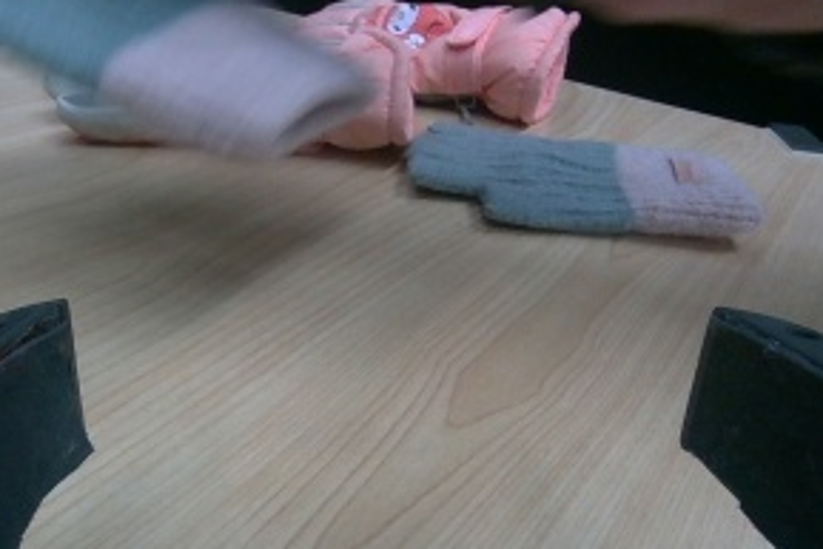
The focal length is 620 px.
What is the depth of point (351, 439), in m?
0.170
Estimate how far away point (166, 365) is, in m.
0.191
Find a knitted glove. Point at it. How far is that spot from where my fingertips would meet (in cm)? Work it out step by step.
Where the fingertips would meet: pixel (377, 345), depth ≈ 11.4 cm
Knitted glove: pixel (582, 186), depth ≈ 29.0 cm
Forward = object depth - fingertip depth = 29.0 - 11.4 = 17.6 cm
Right of the fingertips ≈ 11.2 cm
Down from the fingertips ≈ -6.3 cm
Total distance = √(forward² + right² + down²) = √(17.6² + 11.2² + (-6.3)²) = 21.8 cm
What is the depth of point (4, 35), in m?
0.178
